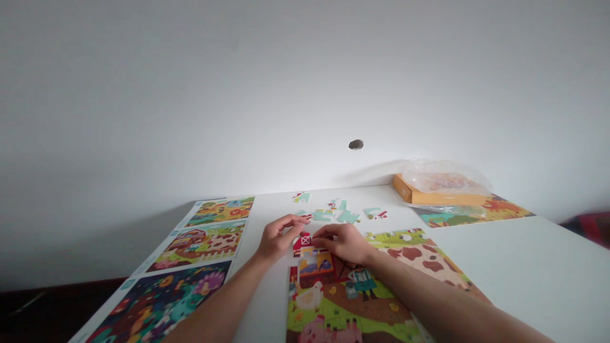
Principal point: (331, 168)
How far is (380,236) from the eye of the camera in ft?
1.13

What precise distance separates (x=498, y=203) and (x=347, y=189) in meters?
0.46

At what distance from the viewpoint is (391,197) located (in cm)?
47.8

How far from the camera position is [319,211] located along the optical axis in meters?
0.43

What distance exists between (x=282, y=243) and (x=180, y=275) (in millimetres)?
218

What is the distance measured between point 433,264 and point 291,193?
1.379 feet

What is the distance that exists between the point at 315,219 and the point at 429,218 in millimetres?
302

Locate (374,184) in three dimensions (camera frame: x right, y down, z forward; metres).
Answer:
(0.158, 0.075, 0.540)

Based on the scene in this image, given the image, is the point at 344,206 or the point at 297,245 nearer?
the point at 297,245

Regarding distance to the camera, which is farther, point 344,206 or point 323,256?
point 344,206

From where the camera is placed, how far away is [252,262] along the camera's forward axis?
0.25m

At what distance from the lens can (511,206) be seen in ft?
1.39

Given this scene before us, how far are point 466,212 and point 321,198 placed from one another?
0.41 metres

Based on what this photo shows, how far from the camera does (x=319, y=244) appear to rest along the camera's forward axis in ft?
0.96

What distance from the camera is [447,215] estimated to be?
0.41 meters

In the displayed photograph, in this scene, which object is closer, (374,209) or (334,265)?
(334,265)

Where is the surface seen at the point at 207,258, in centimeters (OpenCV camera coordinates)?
(-25.2, 24.2, 30.2)

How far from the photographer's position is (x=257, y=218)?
1.323ft

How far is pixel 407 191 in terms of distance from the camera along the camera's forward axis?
44.0 cm

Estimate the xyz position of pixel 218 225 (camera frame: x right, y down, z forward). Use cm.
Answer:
(-28.6, 19.2, 37.9)

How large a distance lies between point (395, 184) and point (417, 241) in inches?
9.20
